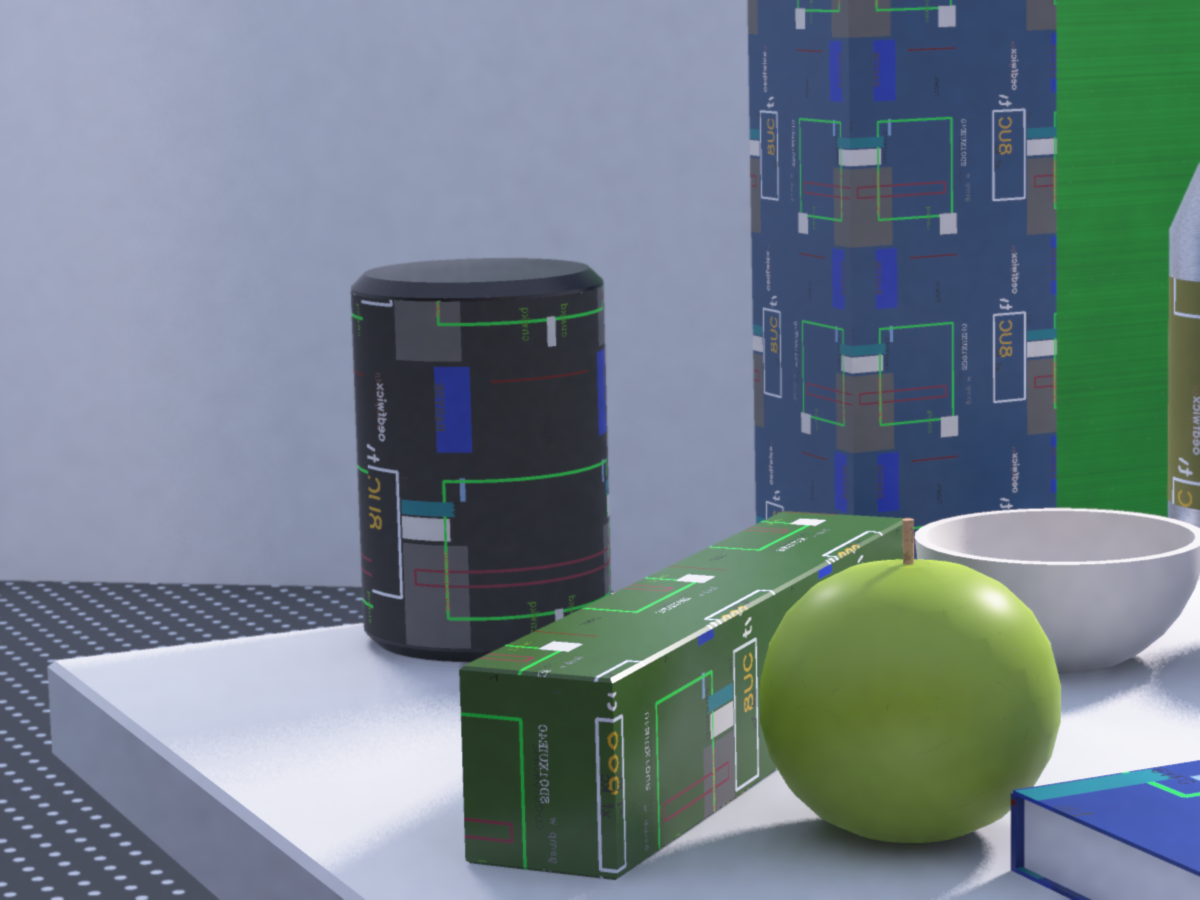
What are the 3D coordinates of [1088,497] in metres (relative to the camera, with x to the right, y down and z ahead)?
(0.372, 0.036, 2.328)

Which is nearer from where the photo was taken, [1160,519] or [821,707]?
[821,707]

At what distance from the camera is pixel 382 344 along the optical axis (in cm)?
87.2

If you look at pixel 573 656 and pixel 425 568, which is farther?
pixel 425 568

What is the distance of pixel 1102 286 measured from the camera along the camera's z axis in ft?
7.567

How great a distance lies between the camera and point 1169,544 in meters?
0.878

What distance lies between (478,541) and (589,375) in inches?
2.29

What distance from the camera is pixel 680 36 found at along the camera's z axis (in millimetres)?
4129

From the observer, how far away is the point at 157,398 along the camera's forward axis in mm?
4364

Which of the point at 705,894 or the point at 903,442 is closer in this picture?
the point at 705,894

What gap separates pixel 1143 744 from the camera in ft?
2.539

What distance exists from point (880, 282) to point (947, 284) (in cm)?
2.3

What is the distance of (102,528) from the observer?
4414mm

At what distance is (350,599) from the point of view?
4.268 meters

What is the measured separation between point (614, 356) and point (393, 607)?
3342 mm

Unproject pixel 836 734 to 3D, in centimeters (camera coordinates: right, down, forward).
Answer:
(5.2, 6.2, 67.0)

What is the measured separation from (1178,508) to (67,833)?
2.310m
